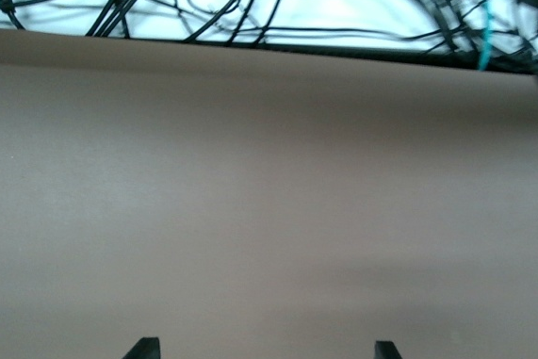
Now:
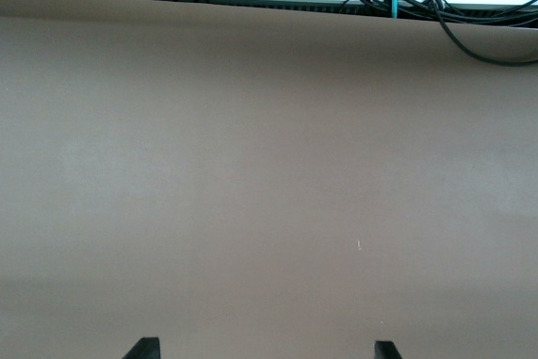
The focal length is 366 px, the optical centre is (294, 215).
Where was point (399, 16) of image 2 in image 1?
[487, 68]
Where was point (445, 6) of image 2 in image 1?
[536, 58]
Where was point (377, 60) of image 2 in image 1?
[468, 121]
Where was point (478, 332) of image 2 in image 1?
out of view
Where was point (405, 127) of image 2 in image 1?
[502, 199]
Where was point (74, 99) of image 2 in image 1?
[97, 171]
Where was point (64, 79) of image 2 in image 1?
[82, 145]
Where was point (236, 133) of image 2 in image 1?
[306, 210]
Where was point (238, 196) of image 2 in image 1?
[312, 289]
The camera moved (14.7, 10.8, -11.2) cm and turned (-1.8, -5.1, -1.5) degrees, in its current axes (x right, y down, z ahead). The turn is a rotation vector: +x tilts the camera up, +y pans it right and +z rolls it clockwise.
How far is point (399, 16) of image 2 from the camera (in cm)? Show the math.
Match in image 1: (487, 68)
Lens distortion: small
Without the rotation = (487, 68) rotated by (1.8, 5.1, 1.5) degrees = (538, 52)
Disparity in x = 538 - 399 = 139 px
Pixels from centre = 538 - 294 = 244 px
Depth = (focal length × move right - pixels from centre × move ahead) / disparity = (366 × 14.7 - 244 × (-11.2)) / 139 = (5380.2 - (-2732.8)) / 139 = 8113 / 139 = 58.4 cm
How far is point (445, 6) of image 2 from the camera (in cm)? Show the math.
Match in image 1: (536, 58)
Lens distortion: small
Without the rotation = (536, 58) rotated by (1.8, 5.1, 1.5) degrees = (595, 40)
Disparity in x = 595 - 445 = 150 px
Pixels from centre = 595 - 294 = 301 px
Depth = (focal length × move right - pixels from centre × move ahead) / disparity = (366 × 14.7 - 301 × (-11.2)) / 150 = (5380.2 - (-3371.2)) / 150 = 8751.4 / 150 = 58.3 cm
